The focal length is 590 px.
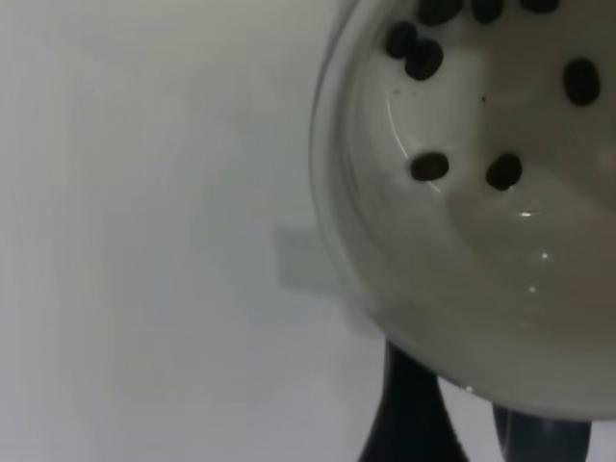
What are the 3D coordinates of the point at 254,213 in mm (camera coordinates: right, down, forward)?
(-22, -9, 214)

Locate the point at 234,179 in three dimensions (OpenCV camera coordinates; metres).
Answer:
(-0.029, -0.021, 0.211)

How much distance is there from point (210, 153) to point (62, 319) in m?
0.104

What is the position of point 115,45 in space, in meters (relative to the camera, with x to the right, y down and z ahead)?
(-0.067, -0.065, 0.201)

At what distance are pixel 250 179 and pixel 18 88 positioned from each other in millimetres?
90

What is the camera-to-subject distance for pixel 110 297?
9.52 inches

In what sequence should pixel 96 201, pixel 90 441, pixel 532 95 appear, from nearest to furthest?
pixel 532 95 < pixel 96 201 < pixel 90 441

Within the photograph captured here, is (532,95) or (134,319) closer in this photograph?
(532,95)

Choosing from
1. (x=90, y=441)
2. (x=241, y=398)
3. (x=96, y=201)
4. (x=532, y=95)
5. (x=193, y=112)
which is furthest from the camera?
(x=90, y=441)

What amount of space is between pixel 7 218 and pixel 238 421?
0.125 m

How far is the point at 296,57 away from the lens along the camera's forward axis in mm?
188

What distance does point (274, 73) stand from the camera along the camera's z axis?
0.629 feet

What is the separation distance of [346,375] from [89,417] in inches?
4.89

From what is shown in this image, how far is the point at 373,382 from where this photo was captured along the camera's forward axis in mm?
230

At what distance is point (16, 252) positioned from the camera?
0.800 feet

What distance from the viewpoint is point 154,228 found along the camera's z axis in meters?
0.225

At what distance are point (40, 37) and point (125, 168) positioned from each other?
52 mm

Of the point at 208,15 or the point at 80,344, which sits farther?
the point at 80,344

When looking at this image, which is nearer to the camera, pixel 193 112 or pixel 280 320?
pixel 193 112

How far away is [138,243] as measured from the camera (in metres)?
0.229

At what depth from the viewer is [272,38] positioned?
18.8 cm

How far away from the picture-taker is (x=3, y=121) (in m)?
0.222

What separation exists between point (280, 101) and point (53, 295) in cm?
13.1
